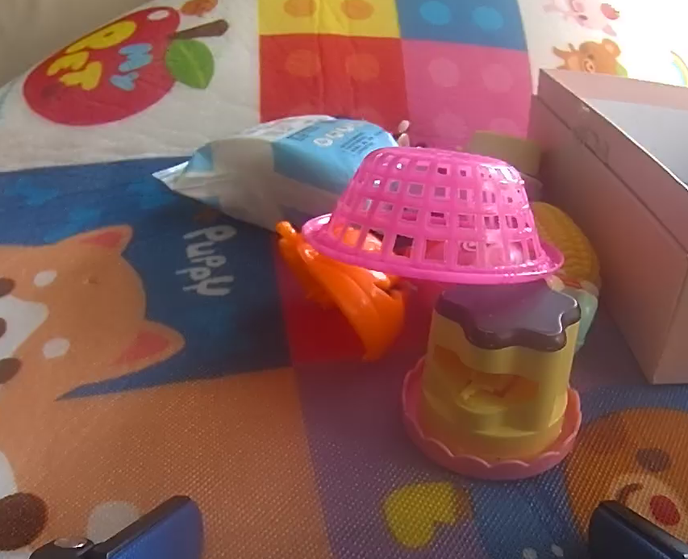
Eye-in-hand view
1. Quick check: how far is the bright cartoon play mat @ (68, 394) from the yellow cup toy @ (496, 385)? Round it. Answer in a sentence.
The distance is about 15 cm.
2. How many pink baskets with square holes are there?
There is one pink basket with square holes.
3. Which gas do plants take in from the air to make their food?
Plants take in carbon dioxide to make their food.
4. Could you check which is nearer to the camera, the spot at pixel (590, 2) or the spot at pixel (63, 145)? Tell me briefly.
The spot at pixel (63, 145), it seems.
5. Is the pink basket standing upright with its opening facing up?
No, the pink basket is upside down.
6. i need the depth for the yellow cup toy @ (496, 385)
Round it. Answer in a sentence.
It's roughly 16 cm from the lens.
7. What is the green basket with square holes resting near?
The basket with square holes is pink, not green, and it is near a yellow toy with a dark top.
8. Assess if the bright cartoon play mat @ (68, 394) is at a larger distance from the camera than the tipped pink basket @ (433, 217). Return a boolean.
true
